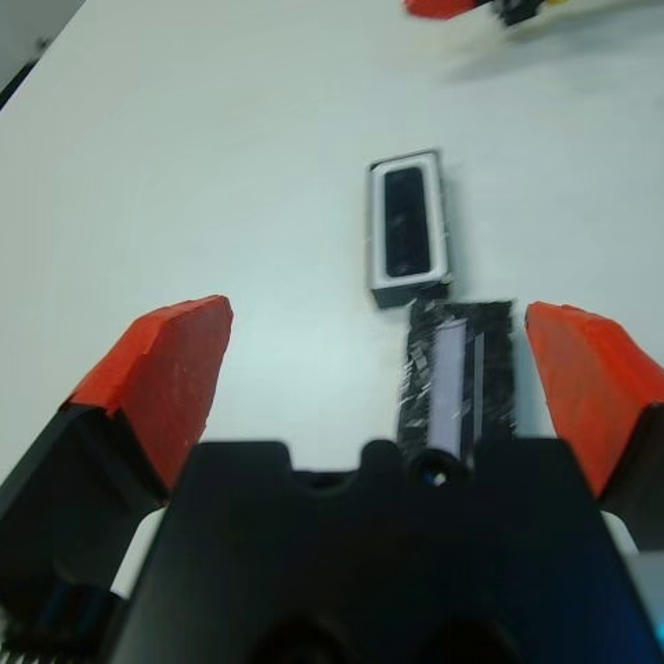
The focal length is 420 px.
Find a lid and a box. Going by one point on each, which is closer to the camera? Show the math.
Lid: pixel (454, 376), depth ≈ 20.3 cm
Box: pixel (375, 230), depth ≈ 24.9 cm
Comparison: 20.3 < 24.9
Closer to the camera: lid
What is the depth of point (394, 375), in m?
0.231
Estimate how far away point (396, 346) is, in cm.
23.9
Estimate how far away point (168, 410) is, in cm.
8.8
